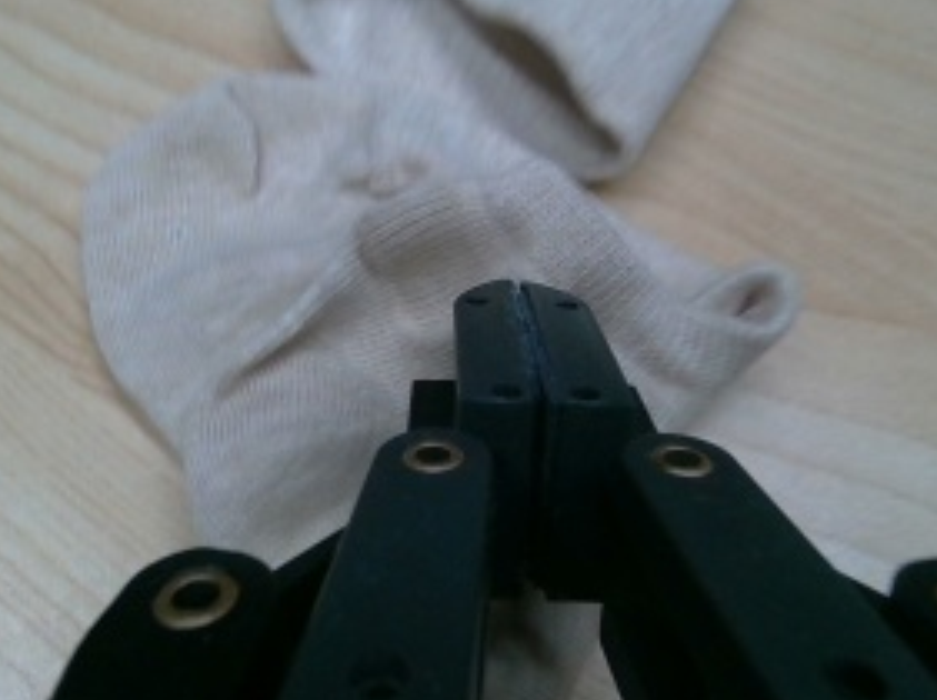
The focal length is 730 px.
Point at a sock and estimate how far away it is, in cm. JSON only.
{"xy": [548, 18], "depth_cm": 12.8}
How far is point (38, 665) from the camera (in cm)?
9.5
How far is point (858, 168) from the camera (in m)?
0.147
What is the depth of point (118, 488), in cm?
10.7
